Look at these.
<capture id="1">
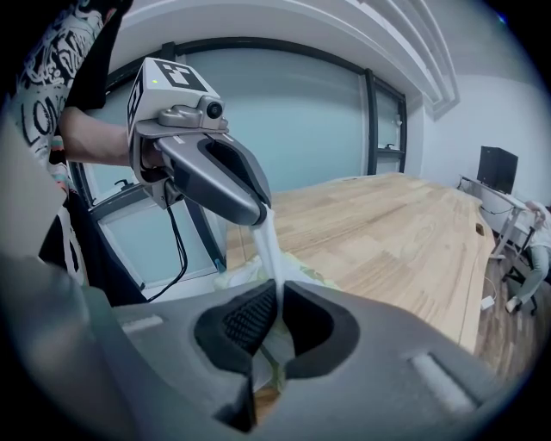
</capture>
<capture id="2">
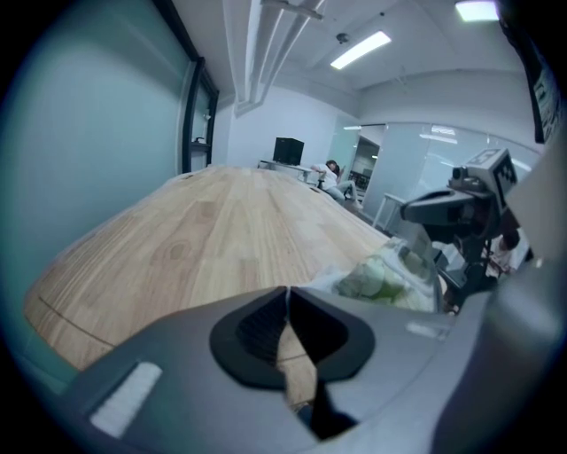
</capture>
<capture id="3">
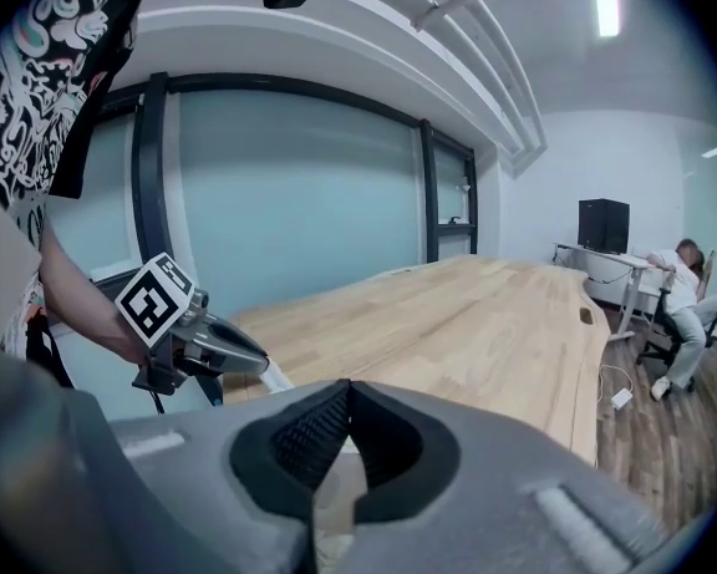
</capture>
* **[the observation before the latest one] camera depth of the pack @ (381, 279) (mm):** 108
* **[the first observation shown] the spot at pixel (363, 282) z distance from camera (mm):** 164
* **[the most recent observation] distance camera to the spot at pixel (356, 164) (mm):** 1046
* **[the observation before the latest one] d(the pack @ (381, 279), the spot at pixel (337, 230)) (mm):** 222
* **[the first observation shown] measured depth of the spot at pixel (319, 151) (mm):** 1023
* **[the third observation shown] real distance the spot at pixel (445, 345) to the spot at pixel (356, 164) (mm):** 1138
